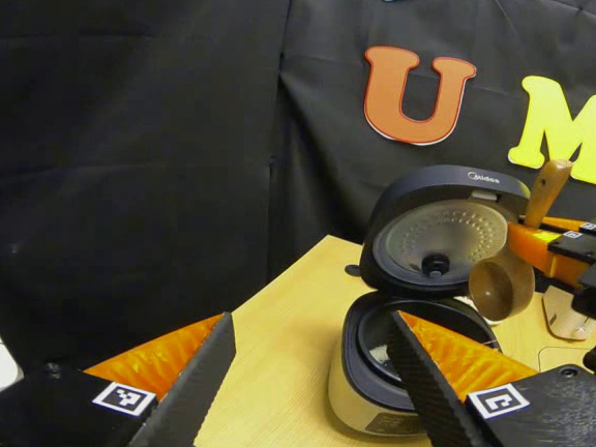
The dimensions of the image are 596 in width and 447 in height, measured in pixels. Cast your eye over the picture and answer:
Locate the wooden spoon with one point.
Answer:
[504,285]

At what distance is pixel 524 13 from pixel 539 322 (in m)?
0.907

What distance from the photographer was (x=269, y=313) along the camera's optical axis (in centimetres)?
60.9

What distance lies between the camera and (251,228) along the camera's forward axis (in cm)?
108.6

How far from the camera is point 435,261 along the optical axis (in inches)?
16.18

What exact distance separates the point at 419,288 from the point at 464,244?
102 millimetres

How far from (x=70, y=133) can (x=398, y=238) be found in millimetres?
680

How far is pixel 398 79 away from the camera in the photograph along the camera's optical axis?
797 mm

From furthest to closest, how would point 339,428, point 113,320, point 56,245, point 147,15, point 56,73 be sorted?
point 113,320 → point 56,245 → point 147,15 → point 56,73 → point 339,428

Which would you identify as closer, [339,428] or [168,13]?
[339,428]

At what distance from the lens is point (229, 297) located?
1143 millimetres

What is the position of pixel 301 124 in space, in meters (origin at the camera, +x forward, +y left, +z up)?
(0.952, -0.008, 0.336)

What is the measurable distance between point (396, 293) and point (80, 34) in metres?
0.804

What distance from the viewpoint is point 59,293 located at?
0.677 meters

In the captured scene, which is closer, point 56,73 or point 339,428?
point 339,428

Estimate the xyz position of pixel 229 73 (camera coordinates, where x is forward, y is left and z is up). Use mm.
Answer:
(780, 191, 443)

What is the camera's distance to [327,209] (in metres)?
1.038

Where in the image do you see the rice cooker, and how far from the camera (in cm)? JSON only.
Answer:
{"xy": [379, 382], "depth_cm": 31.4}

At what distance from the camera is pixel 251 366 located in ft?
1.555
